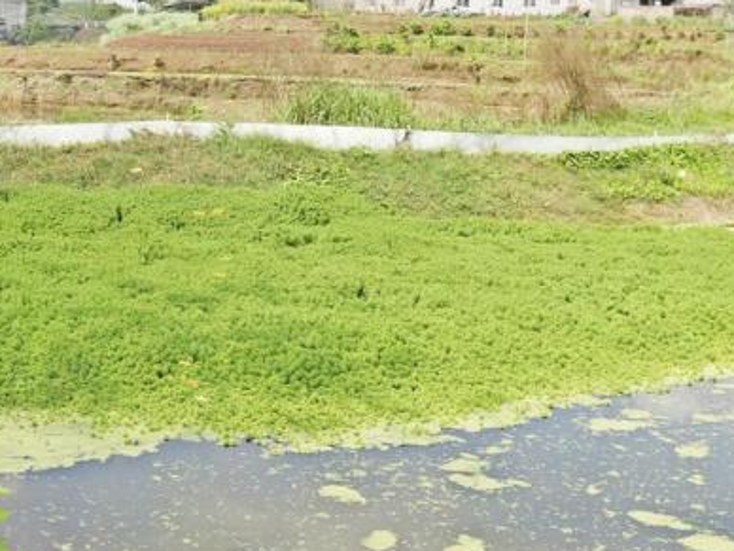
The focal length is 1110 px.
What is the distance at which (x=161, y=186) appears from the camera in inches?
385

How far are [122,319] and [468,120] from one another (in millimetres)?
8212

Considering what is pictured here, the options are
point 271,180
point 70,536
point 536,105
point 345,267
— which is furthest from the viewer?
point 536,105

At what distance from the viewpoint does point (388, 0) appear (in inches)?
1700

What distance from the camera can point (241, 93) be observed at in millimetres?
22115

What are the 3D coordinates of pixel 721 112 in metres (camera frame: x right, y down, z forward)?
(5.11, -2.37, 16.64)

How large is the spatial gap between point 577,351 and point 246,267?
2350 mm

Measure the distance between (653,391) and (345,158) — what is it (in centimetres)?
566

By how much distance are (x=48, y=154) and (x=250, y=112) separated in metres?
4.54

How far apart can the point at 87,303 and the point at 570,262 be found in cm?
380

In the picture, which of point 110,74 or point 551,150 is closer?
point 551,150

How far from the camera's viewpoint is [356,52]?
2739 centimetres

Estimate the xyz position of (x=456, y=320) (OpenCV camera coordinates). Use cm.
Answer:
(54, 27, 680)

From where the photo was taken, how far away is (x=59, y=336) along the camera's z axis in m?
5.91

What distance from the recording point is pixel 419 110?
15.2 meters

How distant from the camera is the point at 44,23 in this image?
169 ft

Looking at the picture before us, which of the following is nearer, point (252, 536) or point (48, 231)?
point (252, 536)

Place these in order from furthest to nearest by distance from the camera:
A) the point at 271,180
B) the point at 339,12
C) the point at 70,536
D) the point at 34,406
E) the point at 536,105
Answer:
the point at 339,12, the point at 536,105, the point at 271,180, the point at 34,406, the point at 70,536

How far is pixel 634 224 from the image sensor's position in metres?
11.2

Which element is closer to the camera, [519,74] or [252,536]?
[252,536]

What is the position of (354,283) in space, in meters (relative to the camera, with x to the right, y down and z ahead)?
(-0.08, 0.05, 7.35)

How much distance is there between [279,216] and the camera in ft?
29.8

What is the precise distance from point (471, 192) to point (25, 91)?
58.2 ft
